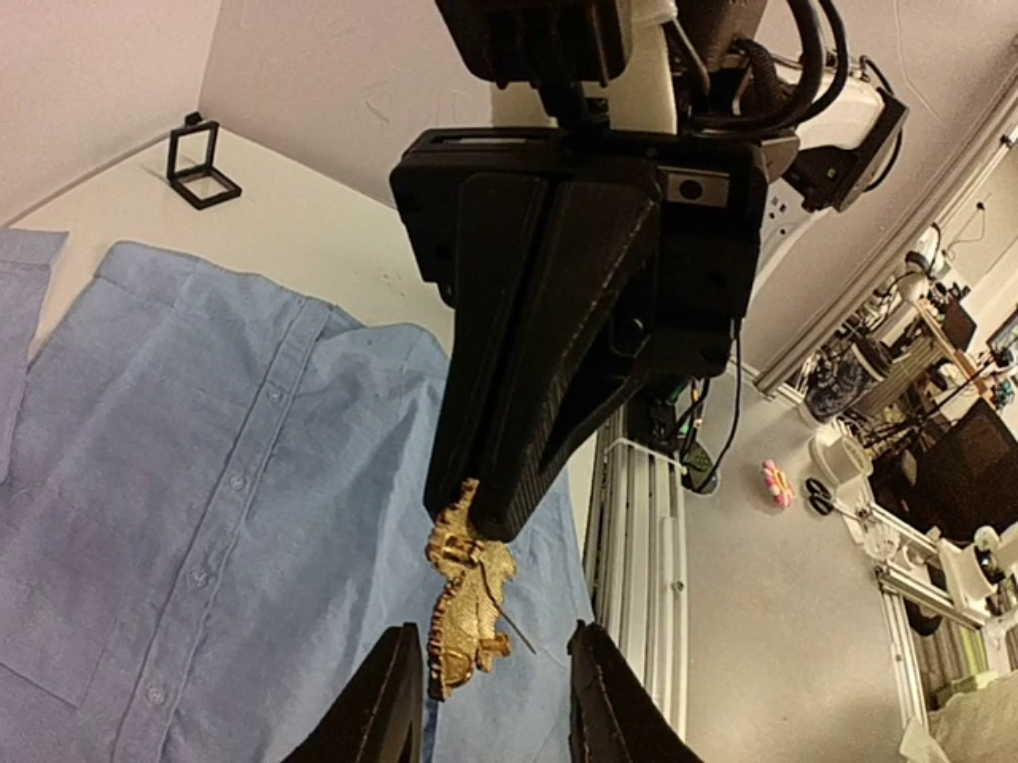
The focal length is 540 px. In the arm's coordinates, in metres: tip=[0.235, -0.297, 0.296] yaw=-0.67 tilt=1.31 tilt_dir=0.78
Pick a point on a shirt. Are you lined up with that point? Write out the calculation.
Shirt: pixel (217, 441)
Going straight down, the gripper lands at: (492, 651)
Error right in the picture ≈ -0.120 m
Error up in the picture ≈ 0.221 m
Picture right, in the arm's axes = (cos(yaw), sin(yaw)) = (cos(-0.67), sin(-0.67)) = (0.784, -0.621)
Picture up, in the arm's axes = (-sin(yaw), cos(yaw)) = (0.621, 0.784)
Move = error right × picture right + error up × picture up = -0.120 × (0.784, -0.621) + 0.221 × (0.621, 0.784) = (0.043, 0.248) m
New position = tip + move = (0.235, -0.297) + (0.043, 0.248) = (0.278, -0.049) m
Distance to move = √(0.043² + 0.248²) = 0.252 m
Lined up (within 0.02 m)? 0.252 ≥ 0.02, so no
